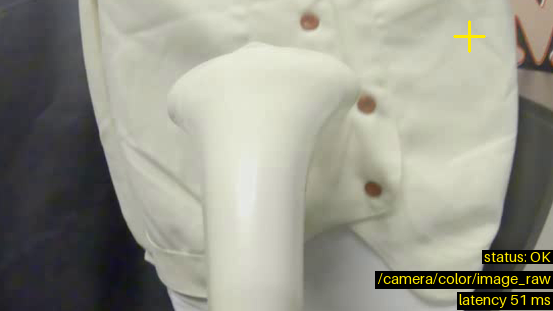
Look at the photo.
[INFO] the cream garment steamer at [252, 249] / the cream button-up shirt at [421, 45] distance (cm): 21
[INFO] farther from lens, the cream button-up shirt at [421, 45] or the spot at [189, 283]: spot at [189, 283]
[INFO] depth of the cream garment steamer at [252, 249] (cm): 11
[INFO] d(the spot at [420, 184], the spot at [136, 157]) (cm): 25
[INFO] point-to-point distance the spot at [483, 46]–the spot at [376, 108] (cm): 11
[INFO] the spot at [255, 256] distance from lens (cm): 10
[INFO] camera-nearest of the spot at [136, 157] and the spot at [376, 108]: spot at [376, 108]
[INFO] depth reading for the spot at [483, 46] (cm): 21
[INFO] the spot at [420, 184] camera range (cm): 25
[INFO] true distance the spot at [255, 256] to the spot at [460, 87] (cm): 22
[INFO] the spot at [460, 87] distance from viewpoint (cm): 23
